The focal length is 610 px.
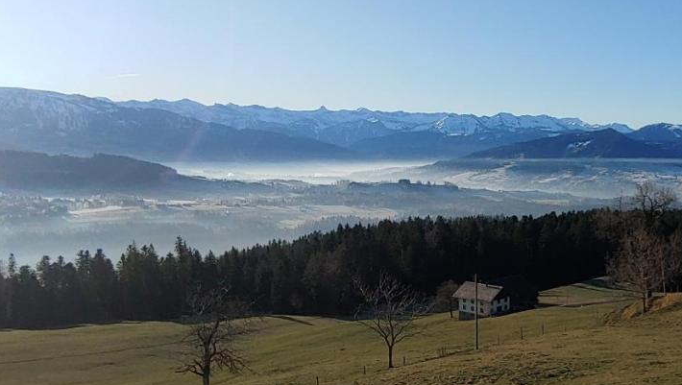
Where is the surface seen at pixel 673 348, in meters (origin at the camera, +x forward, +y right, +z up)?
(32.67, 19.16, -9.01)

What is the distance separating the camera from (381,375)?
3835 centimetres

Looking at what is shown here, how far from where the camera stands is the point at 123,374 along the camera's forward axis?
215 feet

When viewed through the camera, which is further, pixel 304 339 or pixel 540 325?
pixel 304 339

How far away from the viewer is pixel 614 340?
125ft

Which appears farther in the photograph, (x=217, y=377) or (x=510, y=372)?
(x=217, y=377)

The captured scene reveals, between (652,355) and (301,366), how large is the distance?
29843 millimetres

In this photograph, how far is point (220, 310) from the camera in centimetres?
4548

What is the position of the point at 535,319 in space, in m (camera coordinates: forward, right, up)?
(62.34, 20.82, -13.63)

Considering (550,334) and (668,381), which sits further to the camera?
(550,334)

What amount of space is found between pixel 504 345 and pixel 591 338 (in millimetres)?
6408

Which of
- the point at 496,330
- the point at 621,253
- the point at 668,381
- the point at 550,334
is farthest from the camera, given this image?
the point at 621,253

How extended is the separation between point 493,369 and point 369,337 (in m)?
32.2

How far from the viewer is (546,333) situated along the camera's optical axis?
49525 millimetres

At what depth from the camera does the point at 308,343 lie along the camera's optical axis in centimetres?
6625

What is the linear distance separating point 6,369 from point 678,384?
67.8 m

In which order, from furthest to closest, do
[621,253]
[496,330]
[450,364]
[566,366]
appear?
1. [621,253]
2. [496,330]
3. [450,364]
4. [566,366]

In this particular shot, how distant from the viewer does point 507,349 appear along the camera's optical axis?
39720 millimetres

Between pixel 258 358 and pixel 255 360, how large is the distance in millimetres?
1041

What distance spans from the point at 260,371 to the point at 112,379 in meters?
18.8

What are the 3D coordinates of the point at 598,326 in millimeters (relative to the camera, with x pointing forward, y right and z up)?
(47633, 21324, -11185)

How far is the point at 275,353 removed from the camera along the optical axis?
63749mm

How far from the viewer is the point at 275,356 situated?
202ft
